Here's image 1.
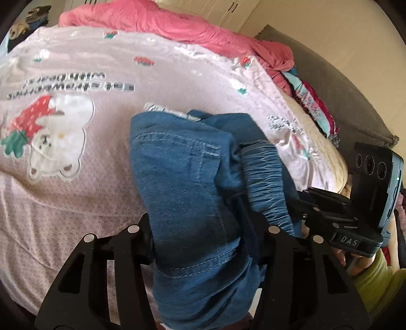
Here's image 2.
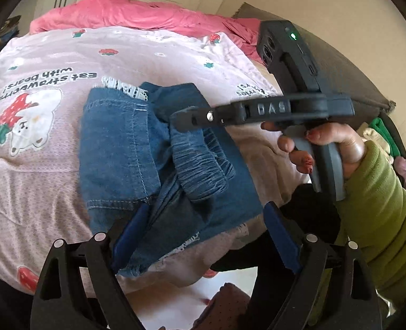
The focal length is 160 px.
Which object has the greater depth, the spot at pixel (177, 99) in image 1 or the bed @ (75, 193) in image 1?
the spot at pixel (177, 99) in image 1
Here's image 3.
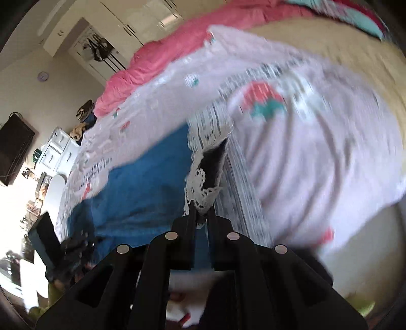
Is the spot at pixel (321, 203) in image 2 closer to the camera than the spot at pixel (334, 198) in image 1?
no
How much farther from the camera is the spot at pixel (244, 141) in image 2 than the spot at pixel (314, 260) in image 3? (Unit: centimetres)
16.1 centimetres
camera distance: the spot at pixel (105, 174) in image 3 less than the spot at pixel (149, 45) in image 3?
yes
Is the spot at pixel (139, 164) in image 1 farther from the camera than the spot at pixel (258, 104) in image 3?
no
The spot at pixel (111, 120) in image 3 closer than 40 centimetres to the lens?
no
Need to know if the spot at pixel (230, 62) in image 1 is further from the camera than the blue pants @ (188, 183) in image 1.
yes
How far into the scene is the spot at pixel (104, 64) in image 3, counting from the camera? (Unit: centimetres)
about 230.9 centimetres
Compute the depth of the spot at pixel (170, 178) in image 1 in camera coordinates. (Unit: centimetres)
about 10.4 centimetres
